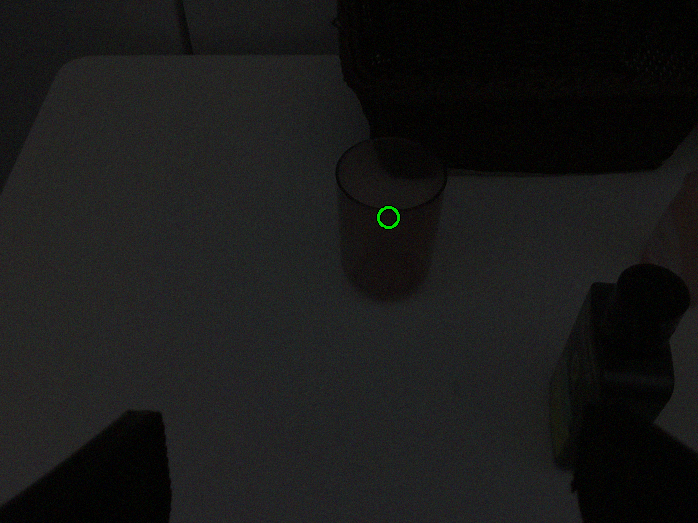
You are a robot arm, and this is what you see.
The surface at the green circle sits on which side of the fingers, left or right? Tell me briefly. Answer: My answer: right.
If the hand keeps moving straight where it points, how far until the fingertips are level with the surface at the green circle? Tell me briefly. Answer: Approx. 27.2 cm.
